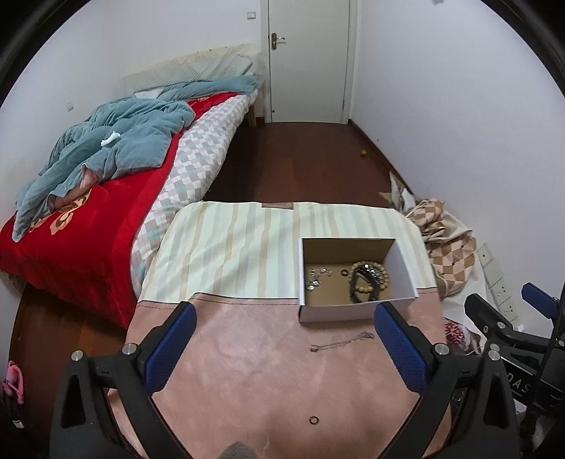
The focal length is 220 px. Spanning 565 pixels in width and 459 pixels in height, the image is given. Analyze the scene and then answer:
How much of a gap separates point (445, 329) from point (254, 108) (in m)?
2.424

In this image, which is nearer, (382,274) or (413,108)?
(382,274)

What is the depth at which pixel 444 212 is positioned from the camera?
792mm

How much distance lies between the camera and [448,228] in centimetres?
70.6

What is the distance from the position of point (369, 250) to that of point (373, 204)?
0.976 metres

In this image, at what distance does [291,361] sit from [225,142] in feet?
2.741

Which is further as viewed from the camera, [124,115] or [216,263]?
[124,115]

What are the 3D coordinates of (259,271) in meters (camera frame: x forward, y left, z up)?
(0.389, 0.045, -0.058)

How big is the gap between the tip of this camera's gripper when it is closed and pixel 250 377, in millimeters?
221

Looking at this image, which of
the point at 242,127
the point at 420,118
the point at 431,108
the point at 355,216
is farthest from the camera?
the point at 242,127

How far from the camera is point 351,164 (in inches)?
60.87

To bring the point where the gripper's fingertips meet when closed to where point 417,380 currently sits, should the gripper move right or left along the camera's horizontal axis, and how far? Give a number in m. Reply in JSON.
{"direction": "right", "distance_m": 0.052}

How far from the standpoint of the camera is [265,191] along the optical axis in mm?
1298

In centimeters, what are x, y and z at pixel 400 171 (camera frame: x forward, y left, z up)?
(129.8, -81.2, 47.1)

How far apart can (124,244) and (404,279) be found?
542mm

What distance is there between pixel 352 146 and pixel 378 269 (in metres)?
1.713

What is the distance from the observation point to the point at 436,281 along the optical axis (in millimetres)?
602

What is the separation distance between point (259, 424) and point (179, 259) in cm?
33.2

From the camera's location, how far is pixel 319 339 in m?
0.308

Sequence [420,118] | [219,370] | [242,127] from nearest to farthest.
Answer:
[219,370]
[420,118]
[242,127]

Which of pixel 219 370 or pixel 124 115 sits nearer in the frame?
pixel 219 370

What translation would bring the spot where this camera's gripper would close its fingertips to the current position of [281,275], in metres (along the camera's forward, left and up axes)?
(0.257, 0.004, -0.030)

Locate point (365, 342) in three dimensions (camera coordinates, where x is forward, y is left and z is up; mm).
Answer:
(300, -130, -164)

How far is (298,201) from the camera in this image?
4.093ft

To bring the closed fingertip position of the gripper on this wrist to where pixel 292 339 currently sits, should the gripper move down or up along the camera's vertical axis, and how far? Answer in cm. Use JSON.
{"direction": "down", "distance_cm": 11.9}

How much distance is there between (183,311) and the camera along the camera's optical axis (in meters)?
0.094

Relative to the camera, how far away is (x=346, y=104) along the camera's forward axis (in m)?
1.984
